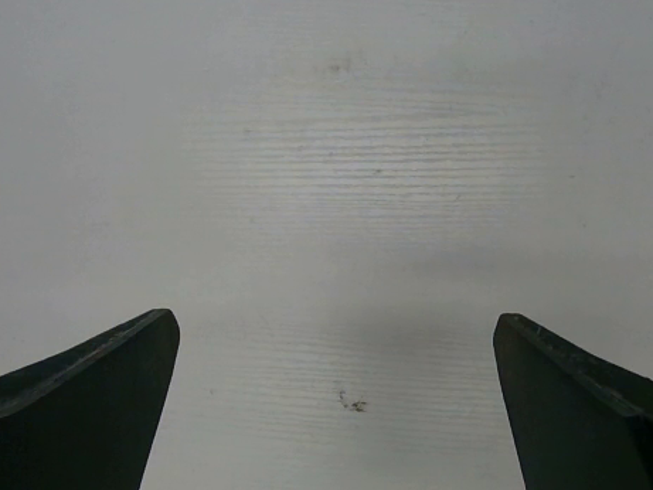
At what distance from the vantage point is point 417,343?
30.0 centimetres

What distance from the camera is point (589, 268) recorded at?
0.935 feet

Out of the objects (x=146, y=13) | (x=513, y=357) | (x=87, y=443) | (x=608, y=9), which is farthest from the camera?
(x=146, y=13)

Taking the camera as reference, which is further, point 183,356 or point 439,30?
point 183,356

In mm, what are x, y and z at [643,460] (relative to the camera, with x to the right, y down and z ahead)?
(43, 29, 71)

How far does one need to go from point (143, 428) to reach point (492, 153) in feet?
0.743

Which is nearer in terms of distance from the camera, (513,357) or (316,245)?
(513,357)

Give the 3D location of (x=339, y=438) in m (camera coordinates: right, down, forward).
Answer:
(0.007, 0.109, 0.309)

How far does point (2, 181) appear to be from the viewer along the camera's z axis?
33.3 cm

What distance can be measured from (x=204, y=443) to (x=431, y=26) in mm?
265

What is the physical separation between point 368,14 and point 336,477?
256mm

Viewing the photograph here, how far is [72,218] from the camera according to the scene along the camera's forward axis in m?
0.327

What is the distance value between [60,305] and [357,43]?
22.7 centimetres

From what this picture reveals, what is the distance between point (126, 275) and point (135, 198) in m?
0.044

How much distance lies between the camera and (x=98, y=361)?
0.108 m

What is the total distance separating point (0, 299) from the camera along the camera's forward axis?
1.102ft

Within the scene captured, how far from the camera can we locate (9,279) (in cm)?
33.5

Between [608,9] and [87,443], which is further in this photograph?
[608,9]

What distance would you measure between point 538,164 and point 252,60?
16.5 cm

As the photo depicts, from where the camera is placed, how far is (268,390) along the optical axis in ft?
1.029

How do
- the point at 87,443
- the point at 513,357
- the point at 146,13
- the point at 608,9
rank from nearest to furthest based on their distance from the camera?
the point at 87,443 → the point at 513,357 → the point at 608,9 → the point at 146,13

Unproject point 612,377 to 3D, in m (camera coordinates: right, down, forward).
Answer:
(0.050, 0.023, 0.093)

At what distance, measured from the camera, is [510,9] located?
287 mm
